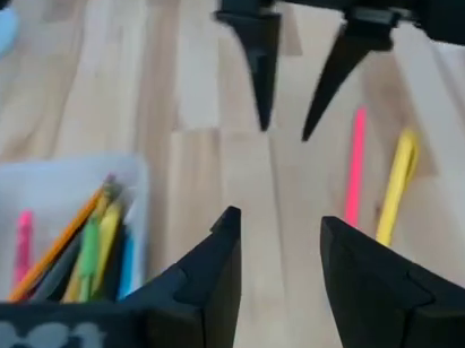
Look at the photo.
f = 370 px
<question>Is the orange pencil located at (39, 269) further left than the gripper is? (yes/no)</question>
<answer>yes</answer>
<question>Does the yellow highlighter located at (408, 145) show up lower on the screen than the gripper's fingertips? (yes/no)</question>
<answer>no</answer>
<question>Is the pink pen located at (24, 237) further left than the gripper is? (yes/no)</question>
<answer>yes</answer>
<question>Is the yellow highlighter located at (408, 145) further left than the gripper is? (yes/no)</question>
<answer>no</answer>
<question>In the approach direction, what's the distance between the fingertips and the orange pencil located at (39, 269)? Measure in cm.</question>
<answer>11.8cm</answer>
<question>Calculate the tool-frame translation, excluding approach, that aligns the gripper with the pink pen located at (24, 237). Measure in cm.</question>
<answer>left 18.2cm, down 8.5cm</answer>
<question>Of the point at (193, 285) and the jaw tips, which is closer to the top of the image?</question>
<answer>the jaw tips</answer>
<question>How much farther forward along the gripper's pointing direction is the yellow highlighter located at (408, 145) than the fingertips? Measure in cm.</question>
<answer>19.4cm</answer>
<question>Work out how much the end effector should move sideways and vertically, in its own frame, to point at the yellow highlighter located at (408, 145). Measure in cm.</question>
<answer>right 11.9cm, down 2.6cm</answer>
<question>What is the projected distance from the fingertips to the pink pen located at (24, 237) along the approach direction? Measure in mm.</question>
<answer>143mm</answer>
